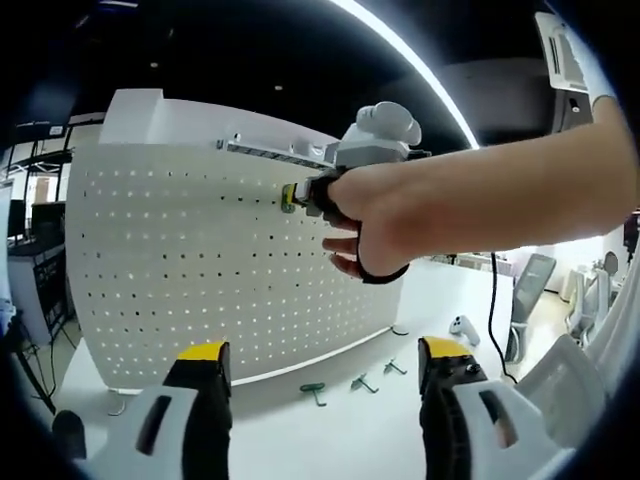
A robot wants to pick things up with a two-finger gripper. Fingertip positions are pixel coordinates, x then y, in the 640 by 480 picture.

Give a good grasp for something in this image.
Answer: [[305, 401], [316, 379]]

